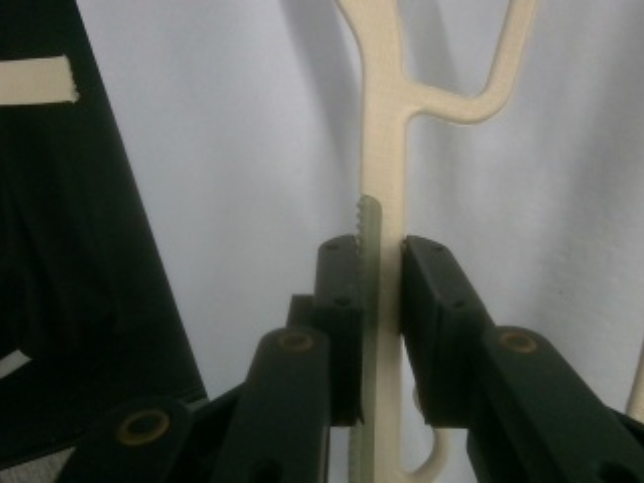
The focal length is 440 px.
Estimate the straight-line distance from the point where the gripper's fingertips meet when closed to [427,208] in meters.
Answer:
0.04

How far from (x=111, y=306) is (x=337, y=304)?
0.712ft

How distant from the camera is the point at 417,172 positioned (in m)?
0.14

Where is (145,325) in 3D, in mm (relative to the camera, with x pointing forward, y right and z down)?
(257, -102, 48)

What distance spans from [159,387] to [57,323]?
6.8 cm

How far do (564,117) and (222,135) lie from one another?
112 millimetres

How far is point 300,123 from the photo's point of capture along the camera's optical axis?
14.6cm

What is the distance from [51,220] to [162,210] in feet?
0.39

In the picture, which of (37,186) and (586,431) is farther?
(37,186)

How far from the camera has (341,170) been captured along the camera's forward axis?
14.5 centimetres

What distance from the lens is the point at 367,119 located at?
89 mm

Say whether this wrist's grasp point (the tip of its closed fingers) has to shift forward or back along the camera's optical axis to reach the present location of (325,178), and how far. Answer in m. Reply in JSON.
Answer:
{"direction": "forward", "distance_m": 0.033}

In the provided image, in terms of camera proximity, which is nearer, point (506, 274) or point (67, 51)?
point (506, 274)

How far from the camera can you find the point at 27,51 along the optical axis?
0.670ft

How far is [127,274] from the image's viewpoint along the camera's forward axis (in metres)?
0.25

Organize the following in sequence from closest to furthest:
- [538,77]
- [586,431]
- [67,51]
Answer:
[586,431] < [538,77] < [67,51]

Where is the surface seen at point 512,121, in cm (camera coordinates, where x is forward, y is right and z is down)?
(13.7, 6.1, -3.8)

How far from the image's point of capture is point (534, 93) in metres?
0.14

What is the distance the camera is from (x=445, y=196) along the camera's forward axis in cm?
14.1

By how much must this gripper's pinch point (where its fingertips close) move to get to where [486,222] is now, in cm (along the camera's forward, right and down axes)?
(2.9, 4.0, -1.3)

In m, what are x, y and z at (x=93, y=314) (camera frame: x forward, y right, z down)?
(0.251, -0.128, 0.041)

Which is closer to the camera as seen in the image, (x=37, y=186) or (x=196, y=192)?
(x=196, y=192)

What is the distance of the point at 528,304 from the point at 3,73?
0.24 m

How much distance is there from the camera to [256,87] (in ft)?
0.48

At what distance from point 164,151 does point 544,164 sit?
126mm

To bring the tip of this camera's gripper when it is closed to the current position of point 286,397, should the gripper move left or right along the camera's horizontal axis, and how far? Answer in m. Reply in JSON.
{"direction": "left", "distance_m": 0.018}

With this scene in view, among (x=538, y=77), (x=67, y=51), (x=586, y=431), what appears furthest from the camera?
(x=67, y=51)
